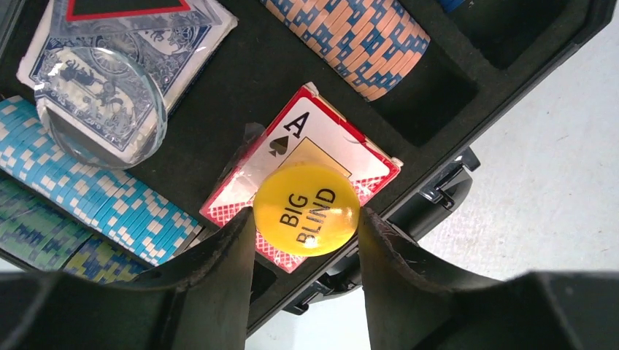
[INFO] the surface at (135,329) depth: 4.8 cm
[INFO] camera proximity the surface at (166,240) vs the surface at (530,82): the surface at (530,82)
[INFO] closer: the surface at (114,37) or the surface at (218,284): the surface at (218,284)
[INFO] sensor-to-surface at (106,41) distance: 14.1 cm
